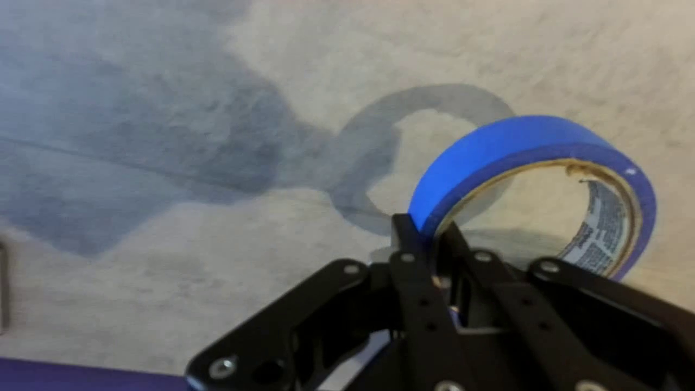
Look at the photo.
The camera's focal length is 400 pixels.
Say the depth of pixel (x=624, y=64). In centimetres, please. 18.4
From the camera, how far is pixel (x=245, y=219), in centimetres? 23.8
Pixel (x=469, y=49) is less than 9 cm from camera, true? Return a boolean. false
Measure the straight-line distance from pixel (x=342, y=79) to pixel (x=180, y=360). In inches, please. 11.0
